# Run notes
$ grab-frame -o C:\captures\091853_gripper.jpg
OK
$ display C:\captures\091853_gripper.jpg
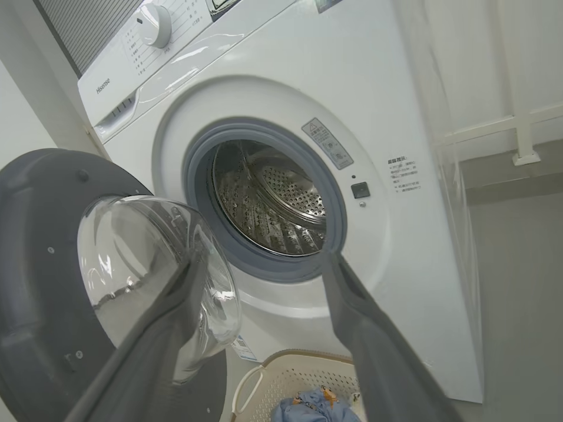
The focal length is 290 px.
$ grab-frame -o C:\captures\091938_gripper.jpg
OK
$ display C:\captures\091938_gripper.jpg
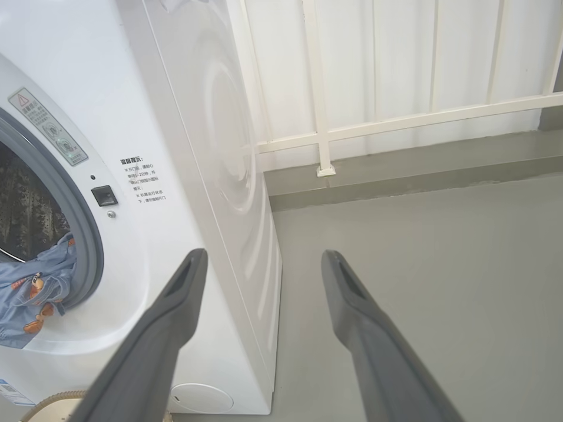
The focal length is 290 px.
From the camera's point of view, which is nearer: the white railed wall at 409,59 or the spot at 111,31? spot at 111,31
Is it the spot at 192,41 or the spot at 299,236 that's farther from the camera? spot at 299,236
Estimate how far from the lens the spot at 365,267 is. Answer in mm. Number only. 811
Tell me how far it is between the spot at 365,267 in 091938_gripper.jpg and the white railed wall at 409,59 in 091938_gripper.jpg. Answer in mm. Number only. 755
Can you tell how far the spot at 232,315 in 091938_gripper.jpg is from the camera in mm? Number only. 356
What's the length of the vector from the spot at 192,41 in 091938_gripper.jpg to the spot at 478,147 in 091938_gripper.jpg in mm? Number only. 1206
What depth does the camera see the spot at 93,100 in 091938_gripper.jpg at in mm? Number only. 235
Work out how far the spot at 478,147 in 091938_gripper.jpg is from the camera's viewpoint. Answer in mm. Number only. 1191
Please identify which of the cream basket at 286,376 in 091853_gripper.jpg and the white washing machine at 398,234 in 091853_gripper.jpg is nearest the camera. white washing machine
